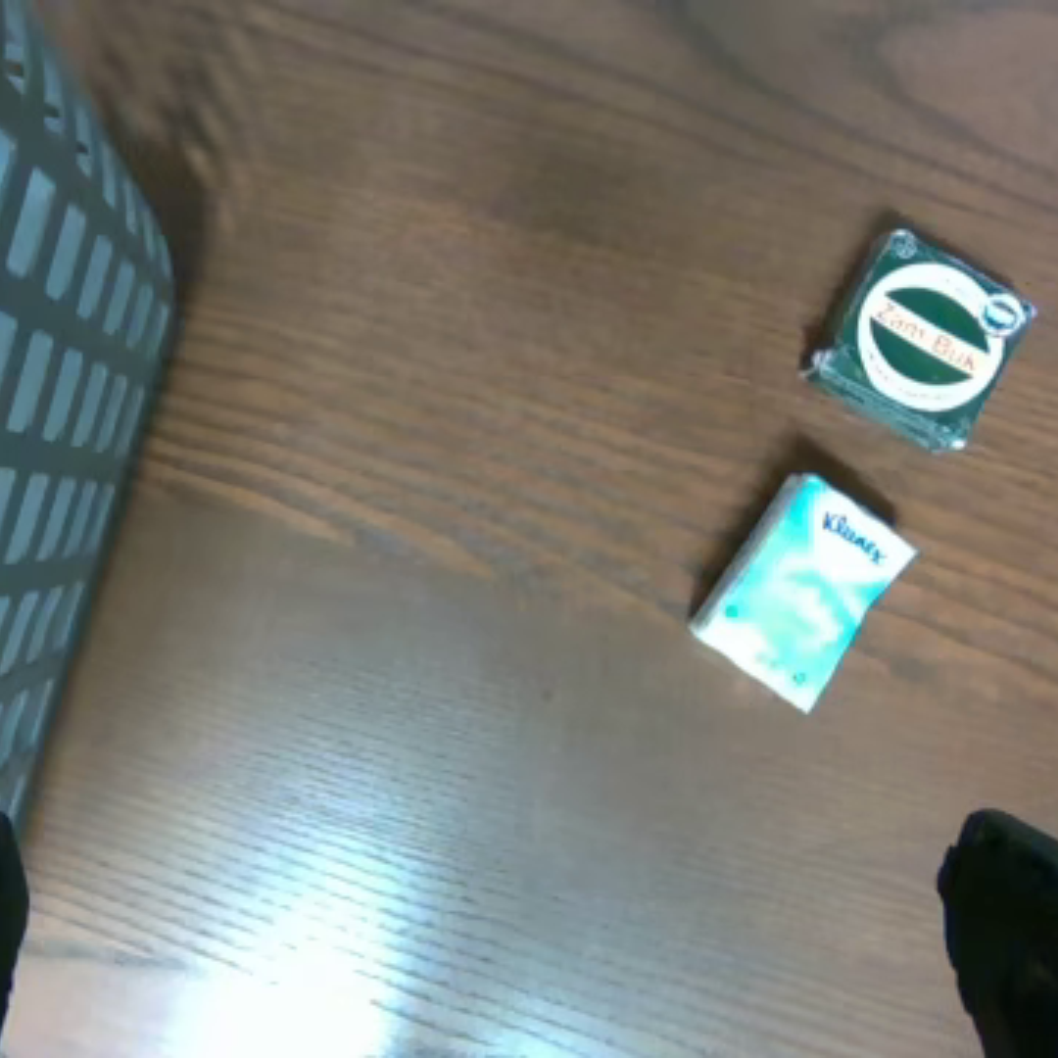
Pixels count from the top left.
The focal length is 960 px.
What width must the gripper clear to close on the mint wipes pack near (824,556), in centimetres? 5.0 cm.
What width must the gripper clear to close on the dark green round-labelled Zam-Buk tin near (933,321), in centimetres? 6.4 cm.
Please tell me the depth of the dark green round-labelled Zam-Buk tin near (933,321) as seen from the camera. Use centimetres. 35.8 cm.
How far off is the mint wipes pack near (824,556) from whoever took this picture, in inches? 13.7 in.
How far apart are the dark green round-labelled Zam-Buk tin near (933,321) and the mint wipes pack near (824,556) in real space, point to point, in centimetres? 10.0 cm.
